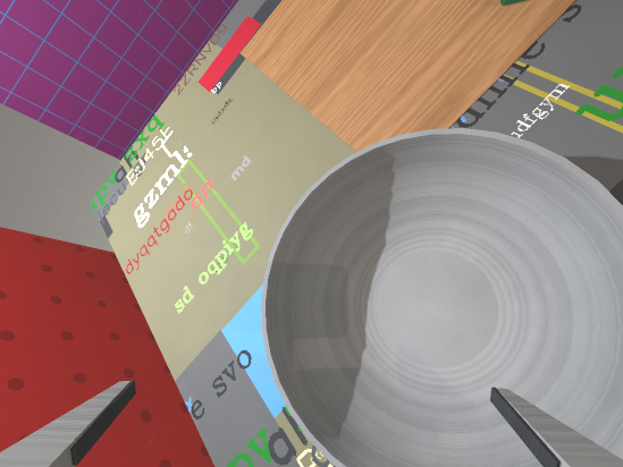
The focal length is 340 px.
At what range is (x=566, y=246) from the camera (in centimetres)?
16.6

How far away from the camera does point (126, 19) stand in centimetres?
51.6

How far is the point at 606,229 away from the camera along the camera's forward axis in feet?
0.474

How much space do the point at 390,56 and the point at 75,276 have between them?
0.421 metres

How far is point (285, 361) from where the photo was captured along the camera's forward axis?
0.628 feet

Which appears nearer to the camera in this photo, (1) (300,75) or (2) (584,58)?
(2) (584,58)

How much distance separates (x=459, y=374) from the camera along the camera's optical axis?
191mm

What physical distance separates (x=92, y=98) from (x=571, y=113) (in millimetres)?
630

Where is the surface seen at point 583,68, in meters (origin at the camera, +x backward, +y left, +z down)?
(-0.208, -0.158, -0.096)

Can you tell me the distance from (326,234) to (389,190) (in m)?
0.047

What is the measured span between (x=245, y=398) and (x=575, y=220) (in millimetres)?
231

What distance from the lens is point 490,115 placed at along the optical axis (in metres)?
0.225

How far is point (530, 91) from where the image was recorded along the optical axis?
21.8cm

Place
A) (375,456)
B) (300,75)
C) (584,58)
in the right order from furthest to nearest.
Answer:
(300,75), (584,58), (375,456)

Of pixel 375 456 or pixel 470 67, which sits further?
pixel 470 67

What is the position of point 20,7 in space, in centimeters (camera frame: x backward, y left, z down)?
(-43.8, 37.5, -29.2)

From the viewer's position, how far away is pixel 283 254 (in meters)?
0.207

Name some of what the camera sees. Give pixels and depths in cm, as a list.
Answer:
- bowl [461, 314]: 19.9 cm
